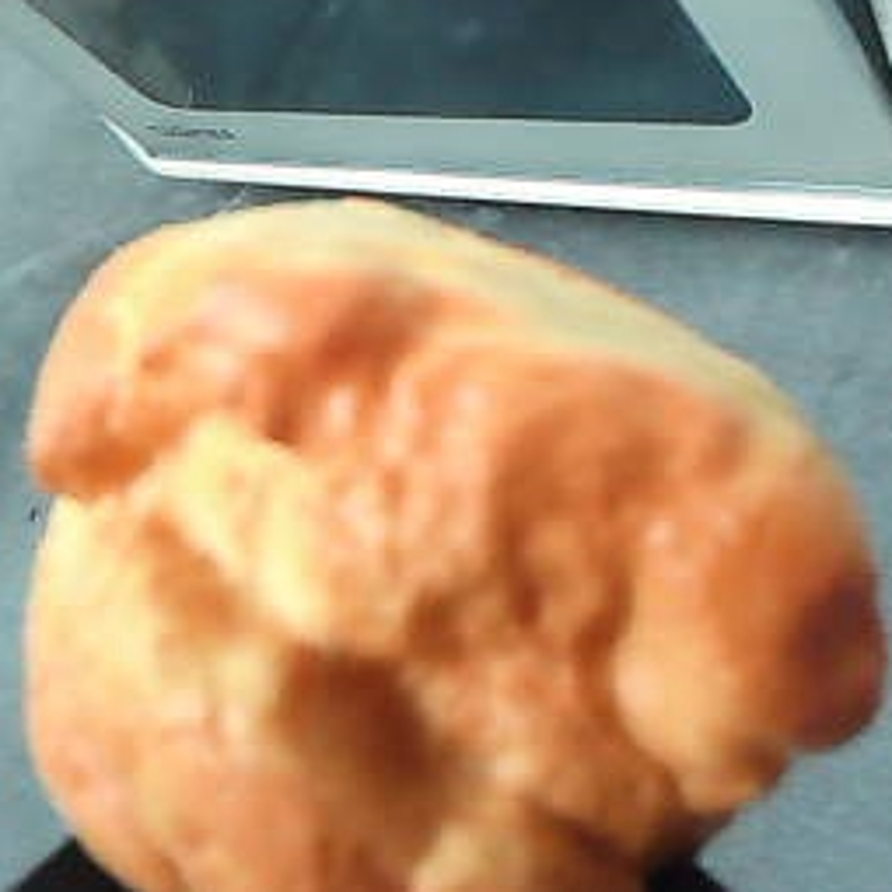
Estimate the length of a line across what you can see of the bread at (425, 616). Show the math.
Real size ≈ 4.6 cm
Opposite edges: (51, 353), (717, 822)
Size in pixels = √((717 - 51)² + (822 - 353)²) = 815 px
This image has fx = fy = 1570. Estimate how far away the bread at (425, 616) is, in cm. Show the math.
Distance from the camera = focal length × real size / size in pixels = 1570 × 4.6 / 815 = 8.9 cm
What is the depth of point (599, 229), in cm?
49.6
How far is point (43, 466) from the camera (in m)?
0.09
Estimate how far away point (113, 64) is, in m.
0.54
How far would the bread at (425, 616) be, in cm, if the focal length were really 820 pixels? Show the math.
Distance from the camera = focal length × real size / size in pixels = 820 × 4.6 / 815 = 4.6 cm
